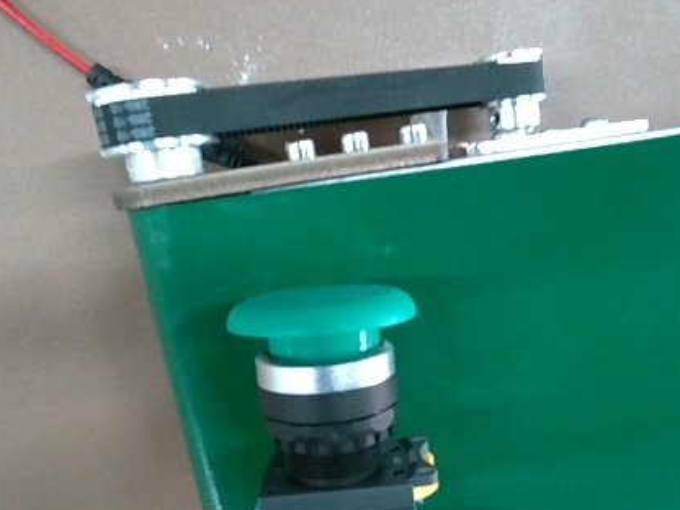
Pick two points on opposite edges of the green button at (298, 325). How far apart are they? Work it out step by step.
True size: about 3.6 cm
Edges: (229, 330), (409, 319)
Size in the image = sqrt((409 - 229)^2 + (330 - 319)^2) = 180 px
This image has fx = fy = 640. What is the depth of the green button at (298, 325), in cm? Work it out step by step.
Distance from the camera = focal length * true size / size in the image = 640 * 3.6 / 180 = 12.8 cm
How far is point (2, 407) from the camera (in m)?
0.220
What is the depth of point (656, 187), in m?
0.166
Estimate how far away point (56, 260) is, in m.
0.211
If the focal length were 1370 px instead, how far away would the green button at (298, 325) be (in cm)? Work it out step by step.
Distance from the camera = focal length * true size / size in the image = 1370 * 3.6 / 180 = 27.4 cm
